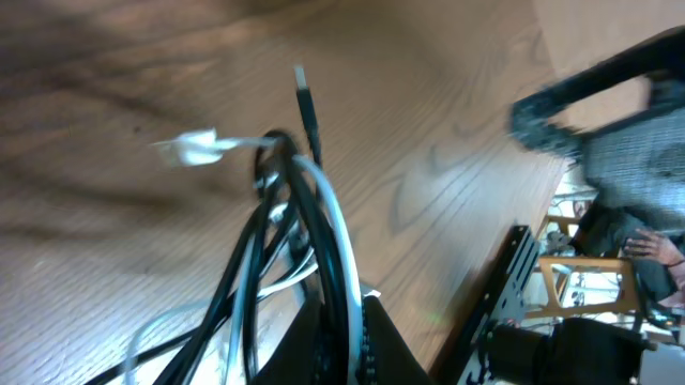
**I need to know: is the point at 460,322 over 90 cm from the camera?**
no

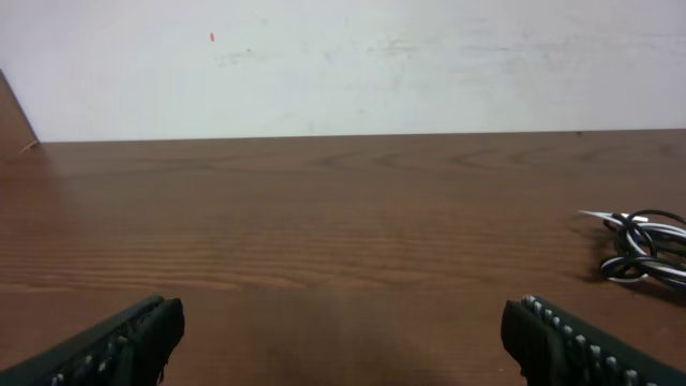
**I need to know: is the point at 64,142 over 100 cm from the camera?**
no

